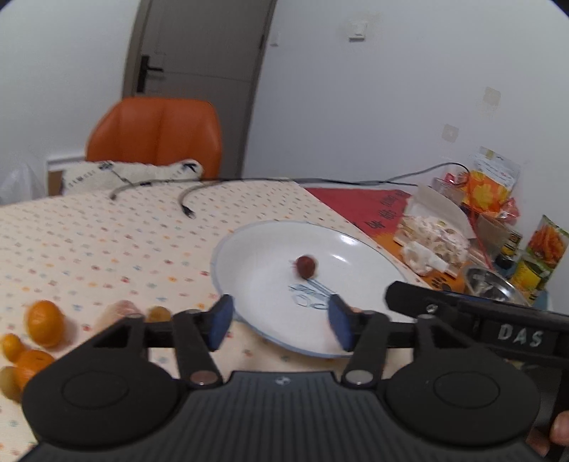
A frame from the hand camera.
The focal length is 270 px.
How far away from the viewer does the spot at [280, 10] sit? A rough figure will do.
Roughly 49 inches

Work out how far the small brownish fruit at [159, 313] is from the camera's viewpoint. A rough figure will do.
Roughly 7 inches

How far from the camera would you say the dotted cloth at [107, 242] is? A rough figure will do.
Roughly 11 inches

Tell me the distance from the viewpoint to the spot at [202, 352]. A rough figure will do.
Roughly 3 inches

